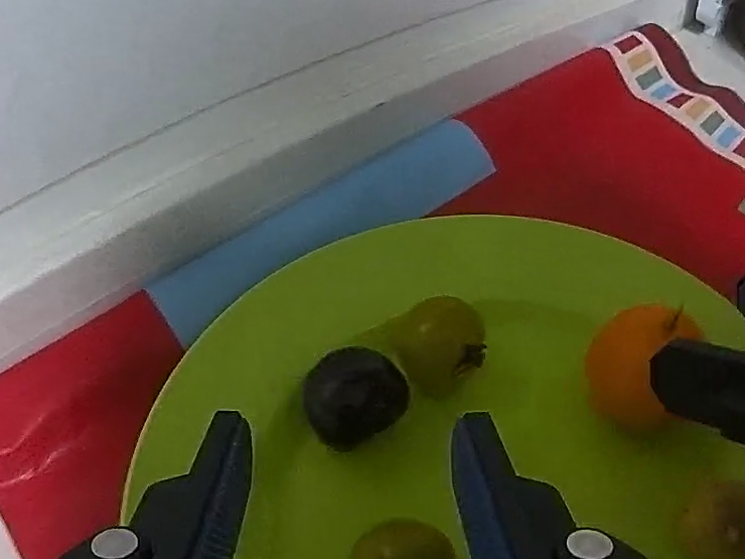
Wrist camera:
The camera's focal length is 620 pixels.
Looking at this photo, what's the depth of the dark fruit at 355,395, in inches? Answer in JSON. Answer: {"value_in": 6.7}
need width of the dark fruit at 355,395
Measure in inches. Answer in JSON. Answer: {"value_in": 1.2}
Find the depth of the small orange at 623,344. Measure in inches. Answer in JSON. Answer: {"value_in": 6.8}
